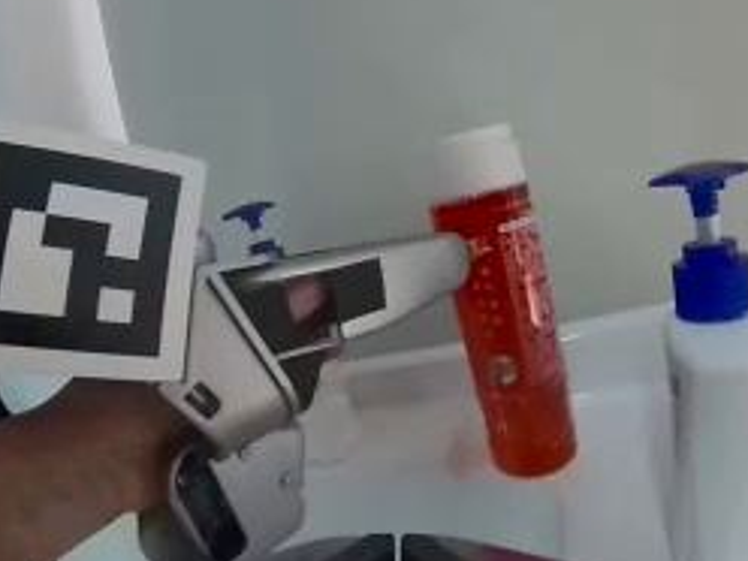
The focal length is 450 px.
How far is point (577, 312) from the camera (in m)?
0.468
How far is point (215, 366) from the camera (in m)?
0.127
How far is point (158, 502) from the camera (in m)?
0.159
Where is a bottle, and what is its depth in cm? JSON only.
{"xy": [508, 315], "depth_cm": 24.1}
